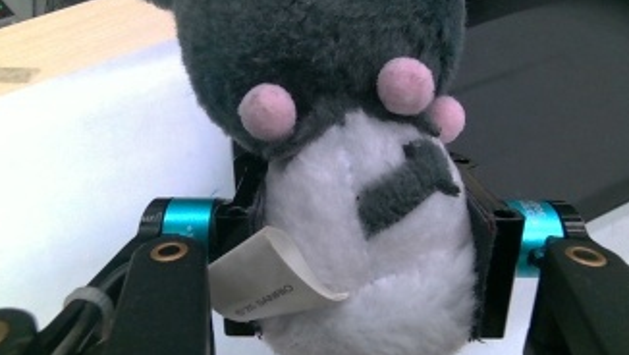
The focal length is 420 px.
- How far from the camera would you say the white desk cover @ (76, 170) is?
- 0.229 m
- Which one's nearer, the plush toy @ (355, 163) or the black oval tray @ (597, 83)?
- the plush toy
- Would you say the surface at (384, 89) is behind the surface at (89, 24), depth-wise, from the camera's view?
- no
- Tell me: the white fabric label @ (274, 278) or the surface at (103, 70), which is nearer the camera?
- the white fabric label @ (274, 278)
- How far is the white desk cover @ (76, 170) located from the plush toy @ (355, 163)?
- 0.208 m
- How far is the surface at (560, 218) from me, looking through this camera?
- 0.088 m
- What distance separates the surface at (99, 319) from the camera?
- 0.067 m
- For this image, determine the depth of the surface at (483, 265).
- 0.078 m
